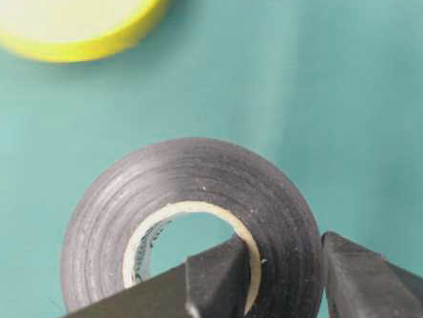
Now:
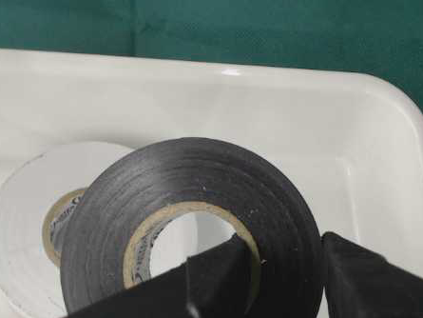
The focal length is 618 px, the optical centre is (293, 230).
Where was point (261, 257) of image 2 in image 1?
moved
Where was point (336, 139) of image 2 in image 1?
out of view
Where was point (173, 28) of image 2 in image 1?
out of view
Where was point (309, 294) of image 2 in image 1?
moved
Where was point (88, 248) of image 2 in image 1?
moved
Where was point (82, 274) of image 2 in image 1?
moved
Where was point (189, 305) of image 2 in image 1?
on the gripper
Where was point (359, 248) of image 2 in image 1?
on the gripper
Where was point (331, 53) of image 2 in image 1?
out of view
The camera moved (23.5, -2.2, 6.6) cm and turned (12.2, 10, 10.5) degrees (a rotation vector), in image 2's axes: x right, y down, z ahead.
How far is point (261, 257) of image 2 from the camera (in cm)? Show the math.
Same point in image 1: it moved, so can't triangulate
Depth ≈ 15.0 cm
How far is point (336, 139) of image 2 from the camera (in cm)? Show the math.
Same point in image 1: out of view, so can't triangulate
Depth ≈ 28.7 cm
